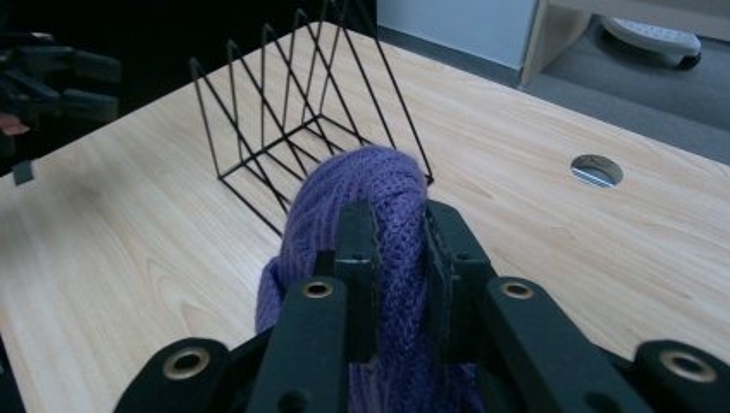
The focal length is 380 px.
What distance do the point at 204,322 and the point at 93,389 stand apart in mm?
90

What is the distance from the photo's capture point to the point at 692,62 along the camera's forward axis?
1.45m

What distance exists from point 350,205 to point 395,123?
0.39m

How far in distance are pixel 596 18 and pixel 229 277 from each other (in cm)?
212.0

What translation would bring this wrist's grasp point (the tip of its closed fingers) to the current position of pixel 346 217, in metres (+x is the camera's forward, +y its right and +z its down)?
(-0.017, -0.013, -0.004)

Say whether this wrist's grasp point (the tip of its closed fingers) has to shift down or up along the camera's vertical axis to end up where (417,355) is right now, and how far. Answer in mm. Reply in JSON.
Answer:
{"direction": "down", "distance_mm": 28}

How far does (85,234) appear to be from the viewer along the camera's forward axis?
396 millimetres

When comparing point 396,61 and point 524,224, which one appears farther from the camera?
point 396,61

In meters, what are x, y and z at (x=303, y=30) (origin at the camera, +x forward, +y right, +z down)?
(0.685, -0.111, -0.324)

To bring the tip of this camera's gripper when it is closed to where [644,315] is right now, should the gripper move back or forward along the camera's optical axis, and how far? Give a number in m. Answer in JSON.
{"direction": "forward", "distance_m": 0.177}

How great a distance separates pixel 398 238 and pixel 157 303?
31.7 centimetres

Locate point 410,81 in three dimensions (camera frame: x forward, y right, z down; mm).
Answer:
(537, 66, -179)

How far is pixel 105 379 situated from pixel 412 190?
0.31 m

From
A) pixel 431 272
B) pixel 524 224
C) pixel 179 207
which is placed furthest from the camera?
pixel 179 207

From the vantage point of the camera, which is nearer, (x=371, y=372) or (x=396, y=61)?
(x=371, y=372)

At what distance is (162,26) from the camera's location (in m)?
1.36

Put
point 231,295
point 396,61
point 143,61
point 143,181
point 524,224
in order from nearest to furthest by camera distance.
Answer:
point 231,295 < point 524,224 < point 143,181 < point 396,61 < point 143,61

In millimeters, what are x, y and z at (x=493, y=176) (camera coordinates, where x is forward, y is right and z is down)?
(400, 138, -32)

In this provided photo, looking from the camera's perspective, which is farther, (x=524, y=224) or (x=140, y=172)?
(x=140, y=172)

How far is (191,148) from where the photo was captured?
0.48 m

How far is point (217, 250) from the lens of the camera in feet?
1.21

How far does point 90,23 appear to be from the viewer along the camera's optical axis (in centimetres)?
118.3

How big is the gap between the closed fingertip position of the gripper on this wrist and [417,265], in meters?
0.02

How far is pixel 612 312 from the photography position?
0.965 feet

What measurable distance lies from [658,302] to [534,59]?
1375 millimetres

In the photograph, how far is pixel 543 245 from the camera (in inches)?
13.39

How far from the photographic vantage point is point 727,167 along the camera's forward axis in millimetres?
380
